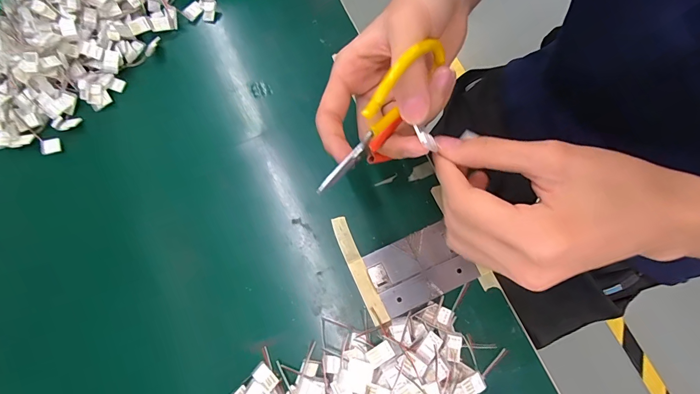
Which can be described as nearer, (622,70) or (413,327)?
(413,327)

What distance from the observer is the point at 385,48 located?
23.3 cm

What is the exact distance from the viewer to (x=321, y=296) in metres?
0.28

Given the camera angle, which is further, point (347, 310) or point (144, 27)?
point (144, 27)

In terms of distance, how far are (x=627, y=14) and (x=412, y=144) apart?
0.777 feet

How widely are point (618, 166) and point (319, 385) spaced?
22.9 cm

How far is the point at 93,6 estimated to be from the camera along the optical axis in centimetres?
33.4

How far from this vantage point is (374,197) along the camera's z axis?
29.7 cm

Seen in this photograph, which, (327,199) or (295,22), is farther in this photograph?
(295,22)

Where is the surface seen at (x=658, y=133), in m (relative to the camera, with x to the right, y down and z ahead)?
(0.266, -0.055, 0.310)

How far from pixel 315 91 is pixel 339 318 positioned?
19.6cm

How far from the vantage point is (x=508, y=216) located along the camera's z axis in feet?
0.60

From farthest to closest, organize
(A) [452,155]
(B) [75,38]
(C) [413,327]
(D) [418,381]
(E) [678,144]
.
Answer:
(B) [75,38]
(E) [678,144]
(C) [413,327]
(D) [418,381]
(A) [452,155]

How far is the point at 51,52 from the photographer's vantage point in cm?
31.8

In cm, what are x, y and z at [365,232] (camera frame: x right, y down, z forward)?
(1.3, 2.8, 29.0)

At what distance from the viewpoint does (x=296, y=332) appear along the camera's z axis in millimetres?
270

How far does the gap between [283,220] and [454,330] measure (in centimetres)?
15.6

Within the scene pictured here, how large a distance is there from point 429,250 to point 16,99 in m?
0.38

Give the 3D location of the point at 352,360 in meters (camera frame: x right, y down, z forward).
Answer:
(0.002, 0.114, 0.251)

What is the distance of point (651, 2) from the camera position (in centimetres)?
27.1

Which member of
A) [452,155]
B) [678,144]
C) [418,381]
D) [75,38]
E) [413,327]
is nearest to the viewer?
[452,155]

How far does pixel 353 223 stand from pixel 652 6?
280 mm

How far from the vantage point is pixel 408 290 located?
265mm
